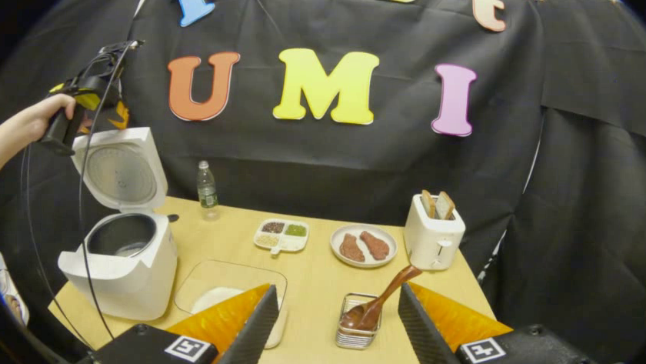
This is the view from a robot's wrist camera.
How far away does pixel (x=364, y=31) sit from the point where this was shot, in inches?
29.9 inches
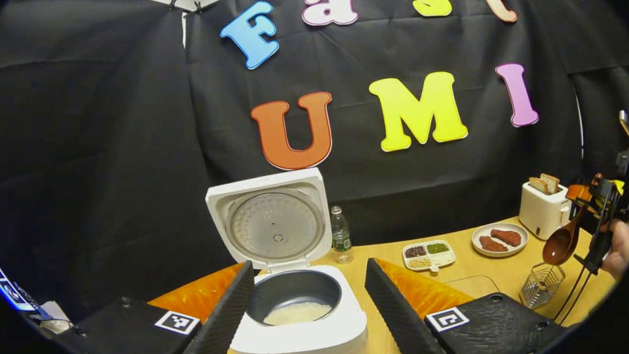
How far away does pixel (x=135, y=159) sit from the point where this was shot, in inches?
24.7 inches
